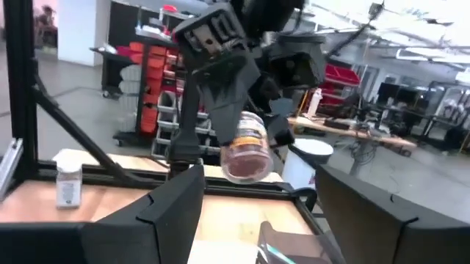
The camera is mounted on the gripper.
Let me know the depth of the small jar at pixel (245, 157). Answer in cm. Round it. 18
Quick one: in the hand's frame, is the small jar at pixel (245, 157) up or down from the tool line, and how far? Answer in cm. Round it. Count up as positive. -2
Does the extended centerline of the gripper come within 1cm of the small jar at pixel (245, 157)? No
